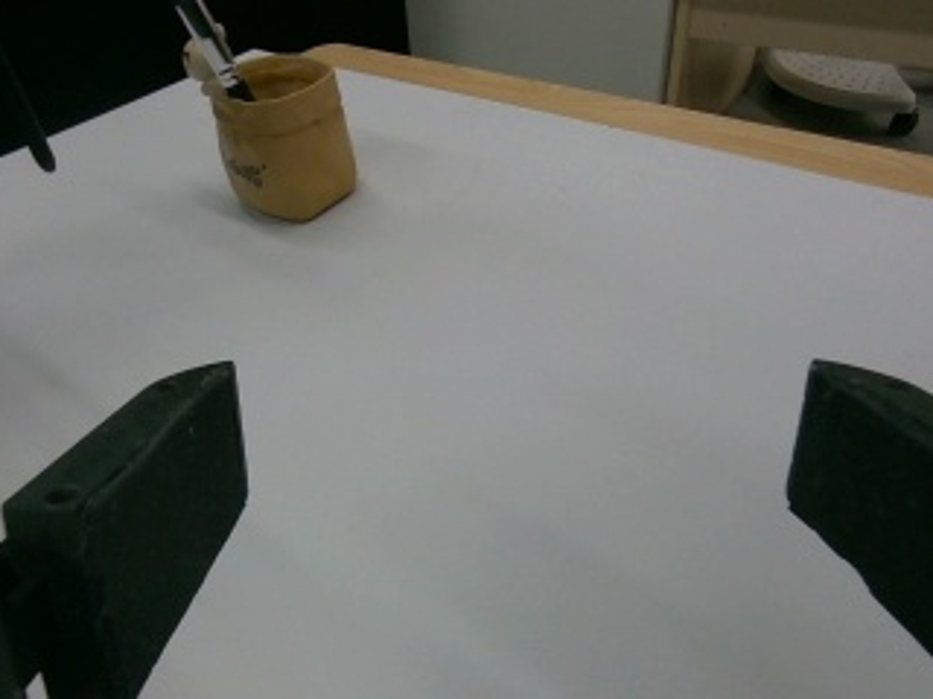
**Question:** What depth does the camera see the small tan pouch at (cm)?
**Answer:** 36.3 centimetres.

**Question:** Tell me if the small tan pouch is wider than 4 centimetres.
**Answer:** Yes.

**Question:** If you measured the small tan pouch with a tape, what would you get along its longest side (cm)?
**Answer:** 10.6 centimetres.

